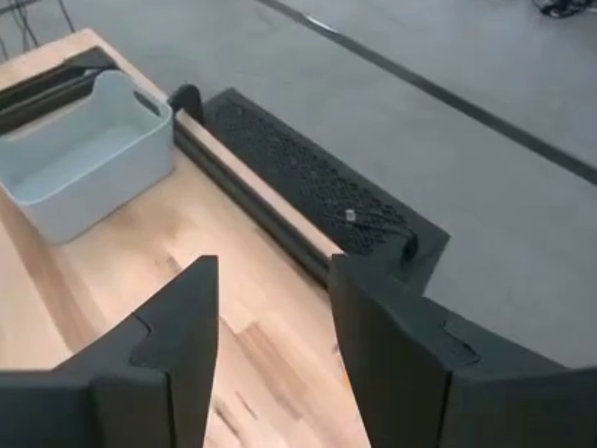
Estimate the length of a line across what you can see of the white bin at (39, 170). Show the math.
True size ≈ 21.1 cm
Edges: (11, 199), (155, 102)
Size in pixels = √((155 − 11)² + (199 − 102)²) = 174 px
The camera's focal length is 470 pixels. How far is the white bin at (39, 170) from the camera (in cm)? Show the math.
Depth = focal length × true size ÷ size in pixels = 470 × 21.1 ÷ 174 = 57.0 cm
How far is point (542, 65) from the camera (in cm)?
207.8
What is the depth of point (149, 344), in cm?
6.5
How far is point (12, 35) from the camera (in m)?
2.52
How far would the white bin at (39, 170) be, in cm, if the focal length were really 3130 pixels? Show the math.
Depth = focal length × true size ÷ size in pixels = 3130 × 21.1 ÷ 174 = 379.6 cm
